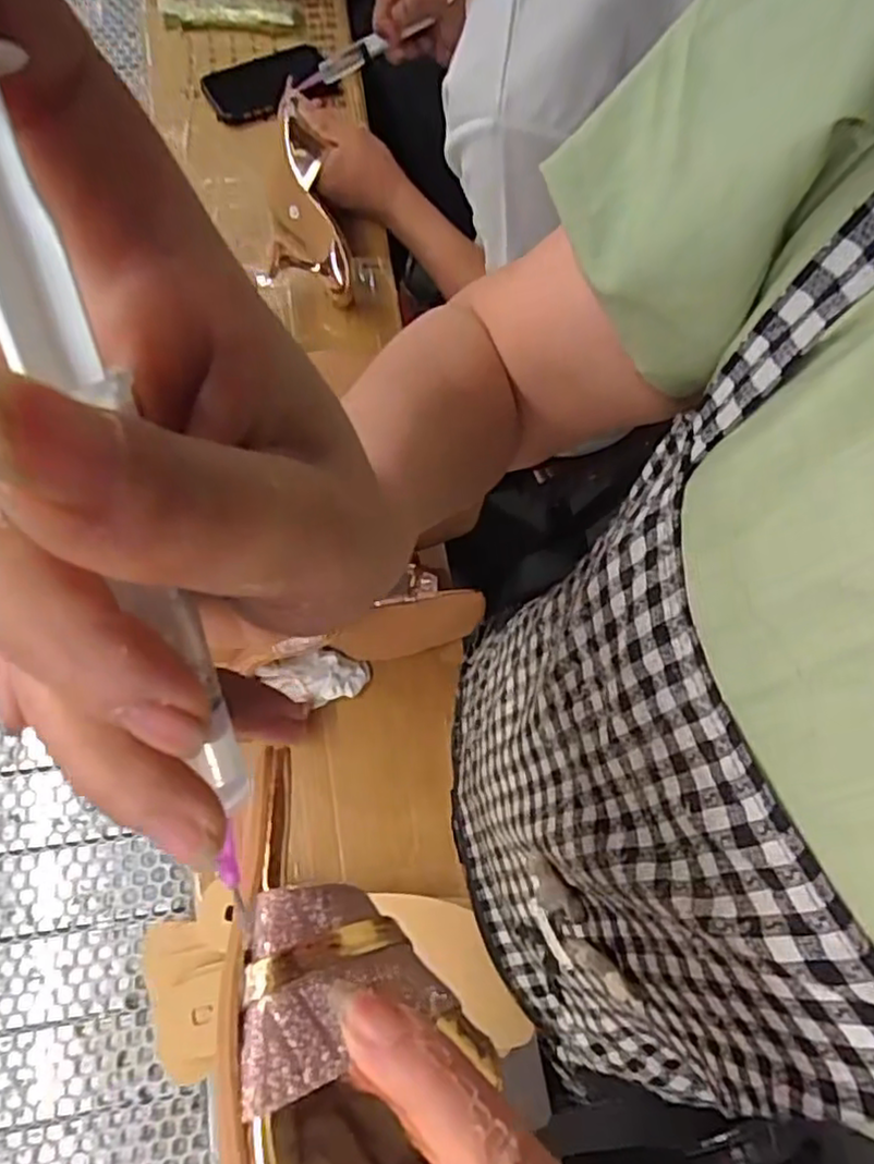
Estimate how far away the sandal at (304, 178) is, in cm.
76.1
